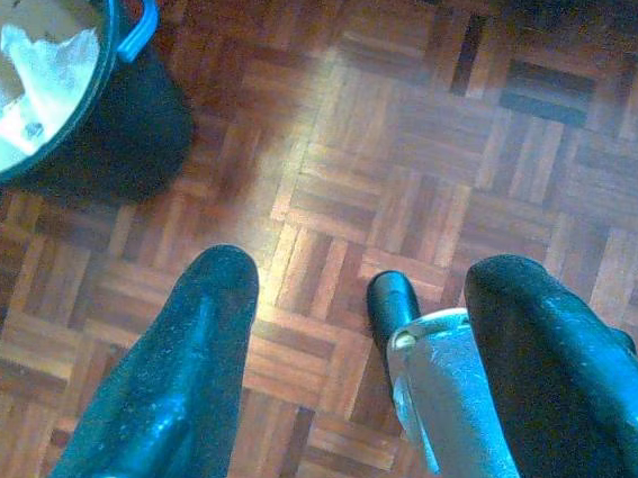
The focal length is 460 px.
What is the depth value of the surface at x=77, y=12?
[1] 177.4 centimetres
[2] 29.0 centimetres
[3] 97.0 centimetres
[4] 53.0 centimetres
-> [4]
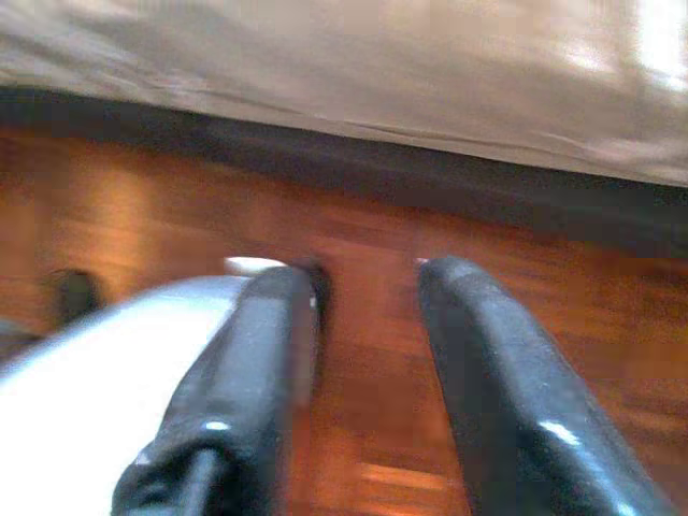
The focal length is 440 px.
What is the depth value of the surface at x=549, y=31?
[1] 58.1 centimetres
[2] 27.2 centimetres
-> [2]
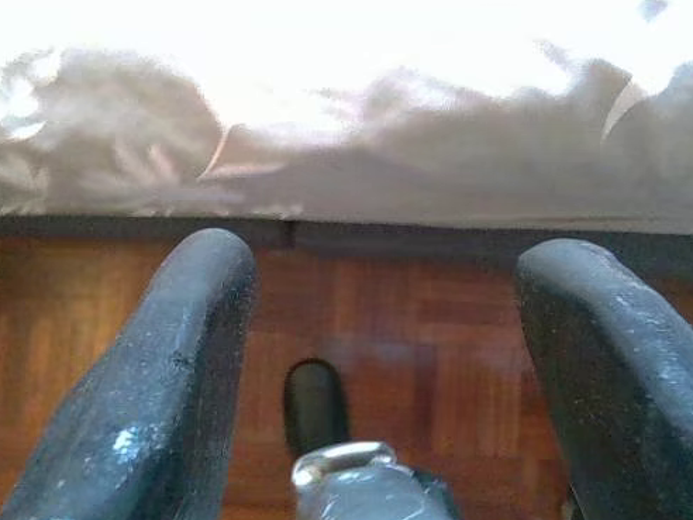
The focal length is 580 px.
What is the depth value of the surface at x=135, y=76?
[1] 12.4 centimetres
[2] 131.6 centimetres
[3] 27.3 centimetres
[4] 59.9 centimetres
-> [3]
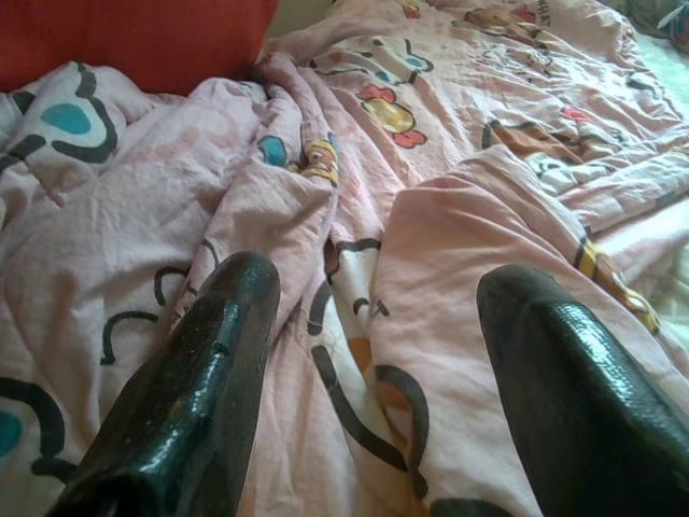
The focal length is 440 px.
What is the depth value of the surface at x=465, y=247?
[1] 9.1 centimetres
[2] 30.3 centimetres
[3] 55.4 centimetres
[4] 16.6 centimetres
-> [2]
